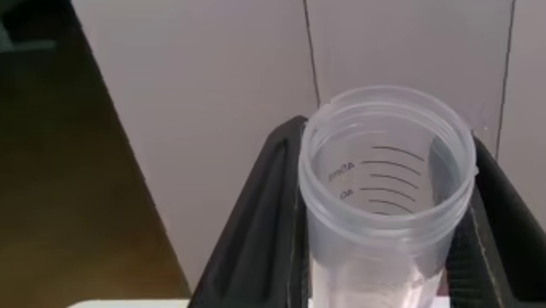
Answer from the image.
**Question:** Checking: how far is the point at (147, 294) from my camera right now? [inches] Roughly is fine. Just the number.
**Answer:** 58

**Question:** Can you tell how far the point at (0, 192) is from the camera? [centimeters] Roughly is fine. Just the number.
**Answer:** 203

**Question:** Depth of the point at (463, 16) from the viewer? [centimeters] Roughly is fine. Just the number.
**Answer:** 97

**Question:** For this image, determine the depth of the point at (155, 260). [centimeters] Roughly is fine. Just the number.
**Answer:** 158

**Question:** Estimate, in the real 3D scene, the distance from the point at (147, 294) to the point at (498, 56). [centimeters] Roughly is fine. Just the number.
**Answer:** 110

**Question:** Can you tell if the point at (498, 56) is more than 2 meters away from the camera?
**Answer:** no

